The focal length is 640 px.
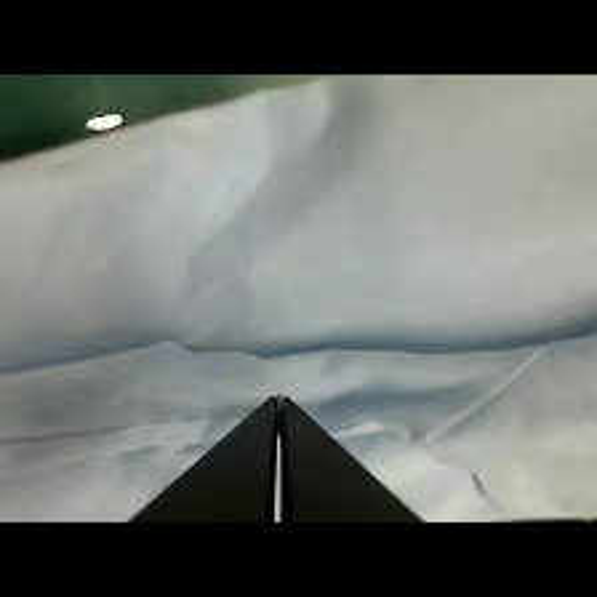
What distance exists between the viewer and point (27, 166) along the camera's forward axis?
0.18 metres

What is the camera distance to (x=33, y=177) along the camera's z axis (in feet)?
0.60

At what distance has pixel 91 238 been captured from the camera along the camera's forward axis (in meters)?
0.20

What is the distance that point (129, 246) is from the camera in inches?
8.08

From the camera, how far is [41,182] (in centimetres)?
18.5
